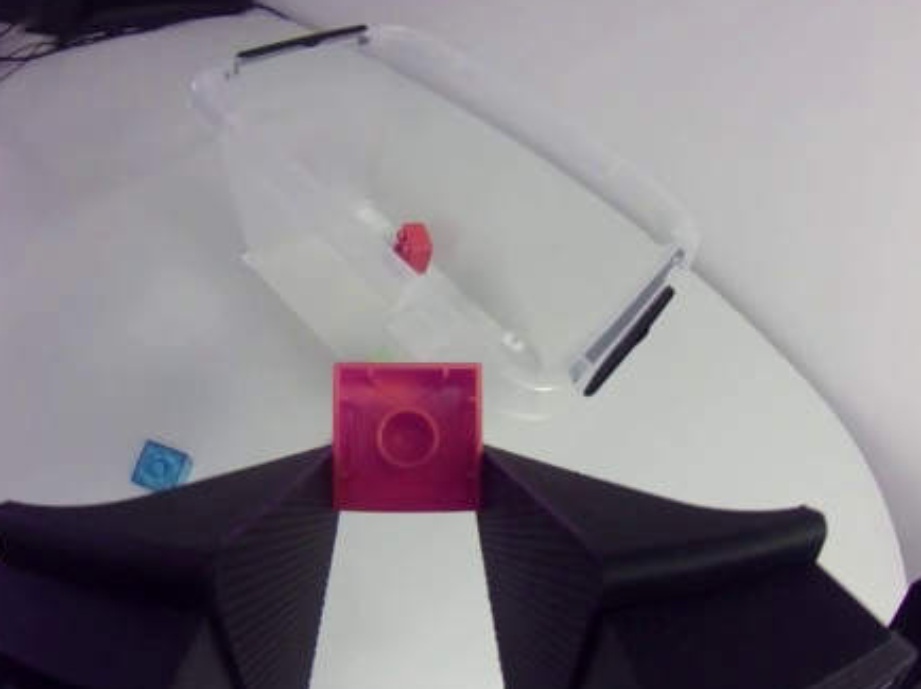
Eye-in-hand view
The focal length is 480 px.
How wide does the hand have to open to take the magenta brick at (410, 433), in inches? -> 1.2 inches
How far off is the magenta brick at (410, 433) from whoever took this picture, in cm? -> I'd estimate 10.2 centimetres.
